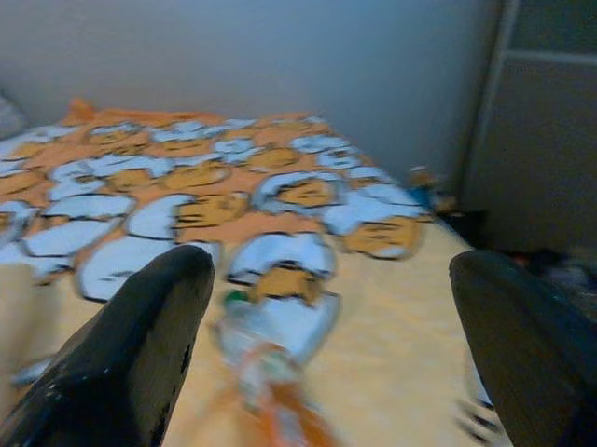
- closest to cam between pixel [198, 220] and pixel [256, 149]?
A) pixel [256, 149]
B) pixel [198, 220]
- B) pixel [198, 220]
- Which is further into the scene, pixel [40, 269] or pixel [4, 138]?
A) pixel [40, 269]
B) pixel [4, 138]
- B) pixel [4, 138]
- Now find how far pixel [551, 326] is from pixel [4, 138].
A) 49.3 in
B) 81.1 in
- A) 49.3 in
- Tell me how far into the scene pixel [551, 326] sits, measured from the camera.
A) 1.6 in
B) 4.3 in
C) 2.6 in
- C) 2.6 in
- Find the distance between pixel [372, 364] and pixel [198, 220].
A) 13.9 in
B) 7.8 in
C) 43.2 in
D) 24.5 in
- A) 13.9 in
